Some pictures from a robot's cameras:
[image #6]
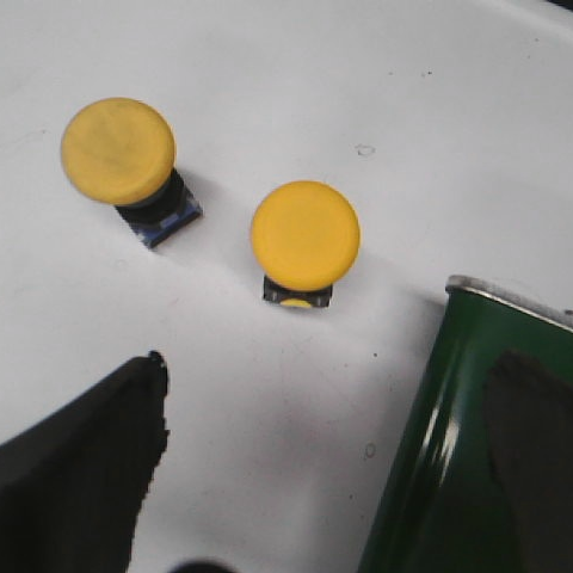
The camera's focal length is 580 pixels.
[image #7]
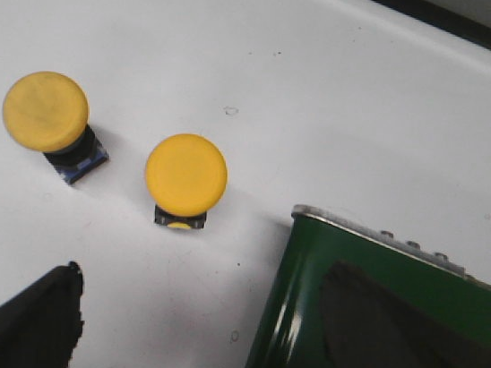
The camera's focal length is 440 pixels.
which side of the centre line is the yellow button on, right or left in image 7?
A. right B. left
B. left
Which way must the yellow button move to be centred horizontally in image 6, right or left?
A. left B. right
B. right
